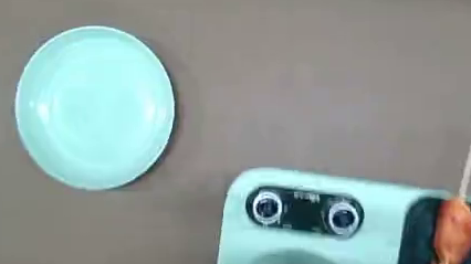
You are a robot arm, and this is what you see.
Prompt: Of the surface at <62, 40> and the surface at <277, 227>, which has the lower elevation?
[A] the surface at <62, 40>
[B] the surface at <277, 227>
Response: [A]

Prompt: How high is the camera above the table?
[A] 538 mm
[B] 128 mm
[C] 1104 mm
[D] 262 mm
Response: [A]

